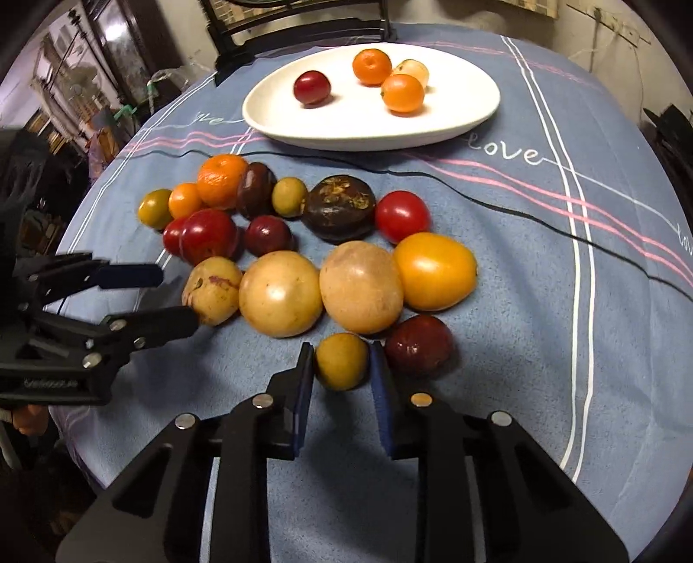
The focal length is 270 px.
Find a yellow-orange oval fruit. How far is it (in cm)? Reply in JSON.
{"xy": [434, 271], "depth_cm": 10.8}
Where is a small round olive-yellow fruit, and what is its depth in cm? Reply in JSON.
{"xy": [341, 362], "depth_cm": 10.8}
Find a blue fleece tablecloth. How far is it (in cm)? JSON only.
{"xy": [541, 304], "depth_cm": 11.6}
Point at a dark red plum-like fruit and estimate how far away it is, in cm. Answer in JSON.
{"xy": [418, 343], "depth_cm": 10.6}
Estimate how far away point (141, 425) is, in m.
0.125
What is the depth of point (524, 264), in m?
0.127
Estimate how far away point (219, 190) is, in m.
0.170
